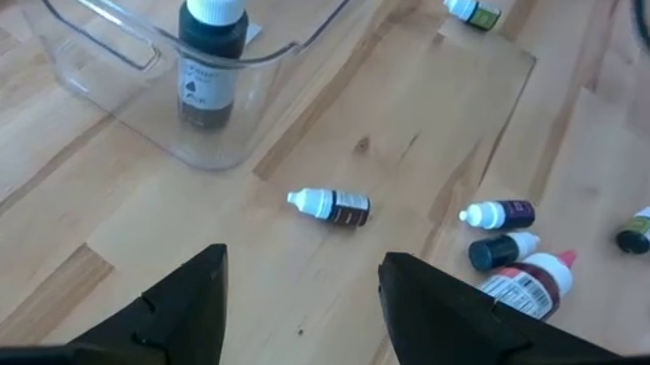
Query: how much further forward from the jaw tips to the black-labelled bottle at [339, 207]
In inches, please. Roughly is fine. Reply in plain English.
Result: Around 5 inches forward.
Query: What is the depth gap between the gripper fingertips and the white cap at [216, 7], along the approach direction only, in inches? Roughly is fine. Reply in plain English.
Result: 4 inches.
Query: On which side, left or right, of the fingers is the white cap at [216, 7]? Reply in plain English.
Result: That's left.
Query: Does the black-labelled bottle at [339, 207] appear on the left or right relative to the tool tip? Reply in plain English.
Result: Confirmed: right.
